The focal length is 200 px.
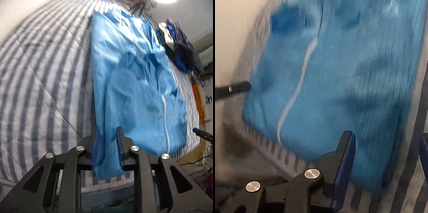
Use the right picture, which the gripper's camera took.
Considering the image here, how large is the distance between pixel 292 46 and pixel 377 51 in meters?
0.16

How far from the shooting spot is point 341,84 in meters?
0.21

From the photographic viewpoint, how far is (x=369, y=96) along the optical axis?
17.8 centimetres

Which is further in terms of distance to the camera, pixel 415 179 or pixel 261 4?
pixel 261 4

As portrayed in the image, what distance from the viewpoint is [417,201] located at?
0.476 feet

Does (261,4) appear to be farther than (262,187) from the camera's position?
Yes

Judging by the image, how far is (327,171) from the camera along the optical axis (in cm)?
8.6

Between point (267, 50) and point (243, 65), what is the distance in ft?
0.74

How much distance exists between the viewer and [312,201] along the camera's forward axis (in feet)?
0.23

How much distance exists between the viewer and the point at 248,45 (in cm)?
56.6

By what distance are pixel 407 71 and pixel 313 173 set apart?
0.418ft

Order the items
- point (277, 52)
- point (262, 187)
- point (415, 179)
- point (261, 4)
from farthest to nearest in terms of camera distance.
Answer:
1. point (261, 4)
2. point (277, 52)
3. point (415, 179)
4. point (262, 187)

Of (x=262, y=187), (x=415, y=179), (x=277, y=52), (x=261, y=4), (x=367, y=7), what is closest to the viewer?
(x=262, y=187)

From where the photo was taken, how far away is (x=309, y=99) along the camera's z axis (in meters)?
0.24

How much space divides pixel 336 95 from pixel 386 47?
72 millimetres

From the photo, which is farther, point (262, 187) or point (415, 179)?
point (415, 179)

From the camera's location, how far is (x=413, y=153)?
15.9cm

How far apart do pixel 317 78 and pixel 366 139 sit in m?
0.10

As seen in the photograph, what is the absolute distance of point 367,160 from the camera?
170mm

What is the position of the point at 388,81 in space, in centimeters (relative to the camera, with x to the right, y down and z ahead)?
(5.8, -2.2, 17.0)

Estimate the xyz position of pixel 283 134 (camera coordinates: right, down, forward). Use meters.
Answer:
(-0.051, 0.036, 0.260)

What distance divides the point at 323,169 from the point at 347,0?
0.729 feet

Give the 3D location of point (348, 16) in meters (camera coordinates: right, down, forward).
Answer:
(0.029, -0.110, 0.231)
